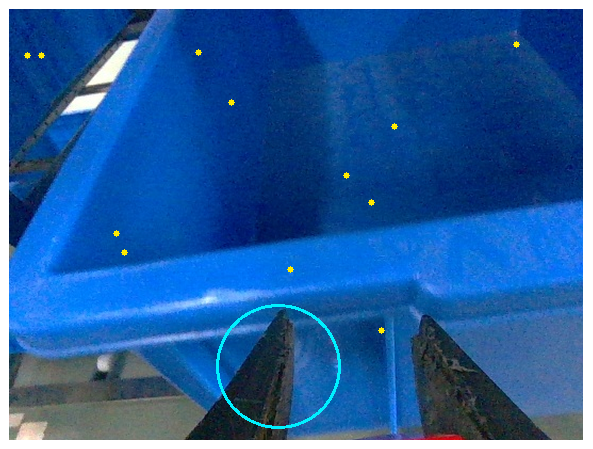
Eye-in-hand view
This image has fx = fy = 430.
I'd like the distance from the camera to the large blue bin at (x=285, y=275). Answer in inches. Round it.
4

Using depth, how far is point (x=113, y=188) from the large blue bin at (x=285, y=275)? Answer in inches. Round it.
4

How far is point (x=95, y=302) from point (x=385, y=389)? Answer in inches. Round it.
4

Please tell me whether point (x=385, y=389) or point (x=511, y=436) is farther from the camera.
point (x=385, y=389)

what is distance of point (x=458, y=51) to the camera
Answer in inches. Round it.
19

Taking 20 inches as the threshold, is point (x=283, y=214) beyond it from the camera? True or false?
False.

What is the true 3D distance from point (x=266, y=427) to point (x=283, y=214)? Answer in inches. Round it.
12

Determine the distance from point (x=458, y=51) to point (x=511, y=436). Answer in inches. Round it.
20

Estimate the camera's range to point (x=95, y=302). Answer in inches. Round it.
5

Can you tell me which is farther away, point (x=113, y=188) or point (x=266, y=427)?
point (x=113, y=188)

